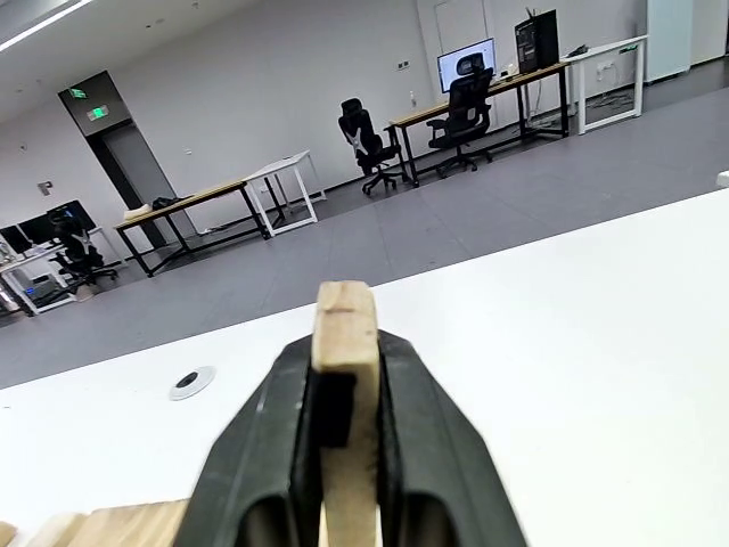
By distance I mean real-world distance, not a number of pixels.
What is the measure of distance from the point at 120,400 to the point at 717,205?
734mm

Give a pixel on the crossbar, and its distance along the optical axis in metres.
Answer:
(344, 313), 0.076 metres

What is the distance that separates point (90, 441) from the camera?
15.61 inches

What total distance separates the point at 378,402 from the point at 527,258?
0.395 m

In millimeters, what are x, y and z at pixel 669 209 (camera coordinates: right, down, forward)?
(350, -105, 389)

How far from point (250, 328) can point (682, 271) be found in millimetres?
480

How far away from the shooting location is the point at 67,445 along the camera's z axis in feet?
1.334

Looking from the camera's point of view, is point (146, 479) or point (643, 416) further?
point (146, 479)

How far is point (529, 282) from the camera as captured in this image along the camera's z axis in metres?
0.367

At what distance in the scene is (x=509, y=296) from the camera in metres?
0.358

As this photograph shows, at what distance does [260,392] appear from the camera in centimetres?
6.6

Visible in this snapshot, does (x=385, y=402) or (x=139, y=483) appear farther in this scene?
(x=139, y=483)

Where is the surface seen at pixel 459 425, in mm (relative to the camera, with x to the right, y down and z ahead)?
(18, 22, 61)

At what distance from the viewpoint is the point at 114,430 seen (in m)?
0.399

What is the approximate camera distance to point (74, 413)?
0.459 meters

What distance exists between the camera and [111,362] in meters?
0.549

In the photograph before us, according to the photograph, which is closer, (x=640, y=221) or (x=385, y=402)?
(x=385, y=402)

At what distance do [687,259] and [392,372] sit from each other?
15.13 inches
